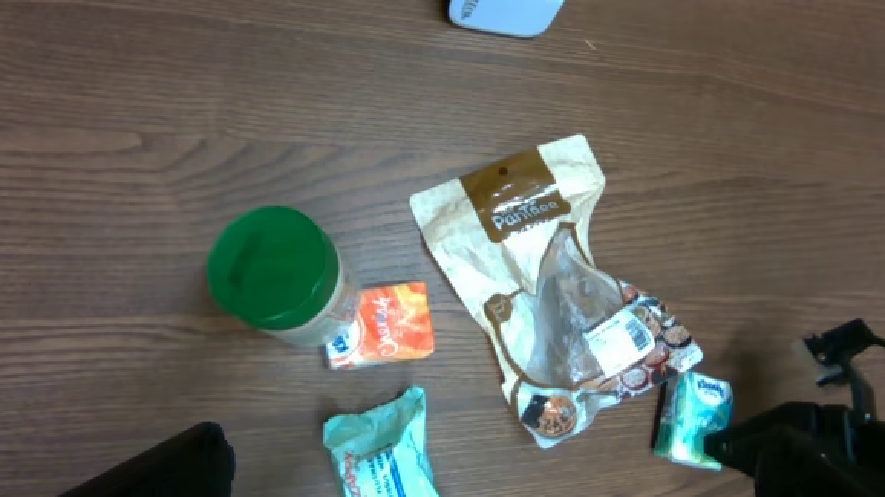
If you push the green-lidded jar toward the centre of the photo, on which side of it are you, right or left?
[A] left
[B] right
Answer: A
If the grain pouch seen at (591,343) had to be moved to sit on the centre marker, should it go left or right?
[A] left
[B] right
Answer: A
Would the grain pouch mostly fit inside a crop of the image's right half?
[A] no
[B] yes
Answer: B
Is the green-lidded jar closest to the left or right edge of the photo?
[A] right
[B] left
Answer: B
